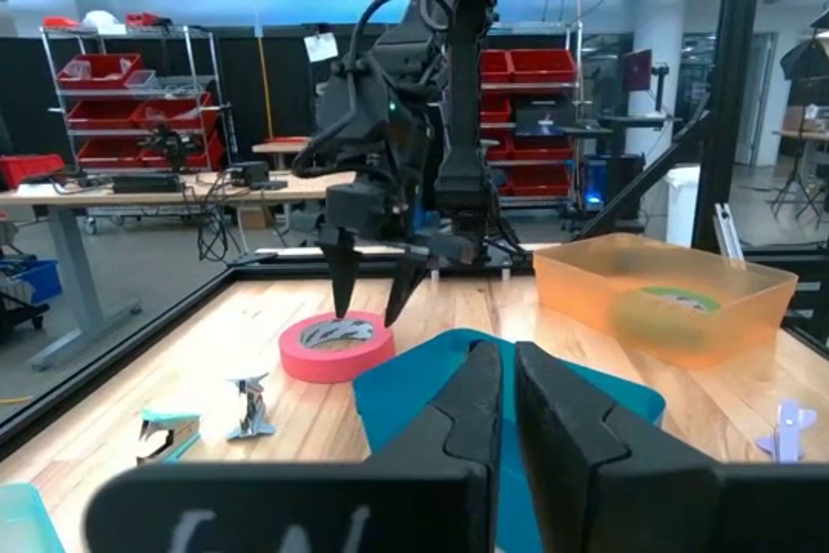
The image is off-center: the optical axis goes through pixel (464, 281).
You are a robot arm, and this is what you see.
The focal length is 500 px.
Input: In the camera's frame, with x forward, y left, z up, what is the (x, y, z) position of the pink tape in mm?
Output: [470, 141, -80]
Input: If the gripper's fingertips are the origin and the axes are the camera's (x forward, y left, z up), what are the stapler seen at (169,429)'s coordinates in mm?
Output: [296, 253, -102]
